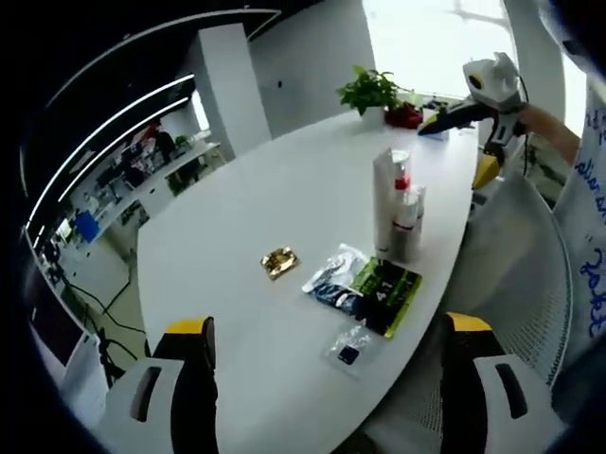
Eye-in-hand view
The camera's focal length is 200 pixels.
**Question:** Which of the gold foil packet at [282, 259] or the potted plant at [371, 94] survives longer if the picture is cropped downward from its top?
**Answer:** The gold foil packet.

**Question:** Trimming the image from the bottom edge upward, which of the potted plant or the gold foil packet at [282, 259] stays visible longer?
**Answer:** The potted plant.

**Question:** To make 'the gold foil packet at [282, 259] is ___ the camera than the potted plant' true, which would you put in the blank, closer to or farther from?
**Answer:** Closer to.

